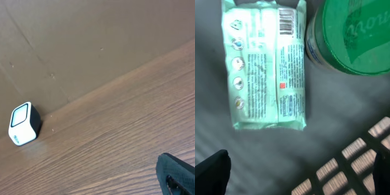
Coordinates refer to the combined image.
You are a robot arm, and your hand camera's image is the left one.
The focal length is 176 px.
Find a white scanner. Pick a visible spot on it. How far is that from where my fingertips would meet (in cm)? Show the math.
Where the fingertips would meet: pixel (73, 161), depth ≈ 9.5 cm
White scanner: pixel (24, 124), depth ≈ 56.0 cm
Ahead = object depth − fingertip depth = 56.0 − 9.5 = 46.5 cm
Right of the fingertips ≈ -15.8 cm
Down from the fingertips ≈ 5.3 cm
Total distance = √(ahead² + right² + down²) = √(46.5² + (-15.8)² + 5.3²) = 49.4 cm
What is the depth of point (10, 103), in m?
0.696
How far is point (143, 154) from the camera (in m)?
0.303
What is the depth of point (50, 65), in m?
0.609
